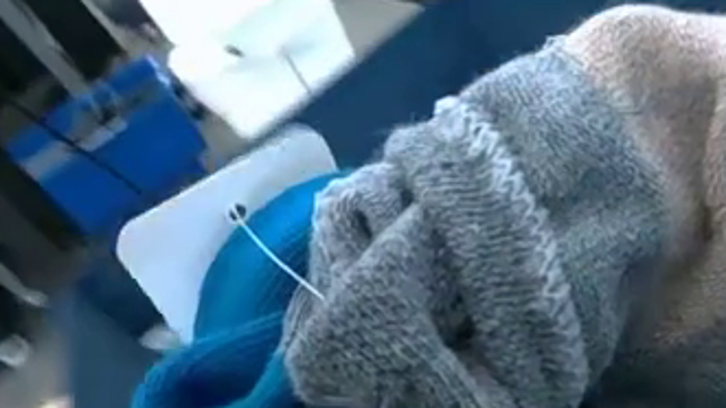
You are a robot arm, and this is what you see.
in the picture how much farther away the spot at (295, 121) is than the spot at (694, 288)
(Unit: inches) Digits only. 10.8
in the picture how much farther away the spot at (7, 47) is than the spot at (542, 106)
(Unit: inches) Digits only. 107.0
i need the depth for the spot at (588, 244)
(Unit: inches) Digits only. 3.4
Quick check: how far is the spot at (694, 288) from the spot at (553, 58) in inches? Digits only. 1.4
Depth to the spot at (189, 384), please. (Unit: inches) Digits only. 4.6
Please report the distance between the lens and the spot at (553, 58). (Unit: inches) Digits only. 3.9
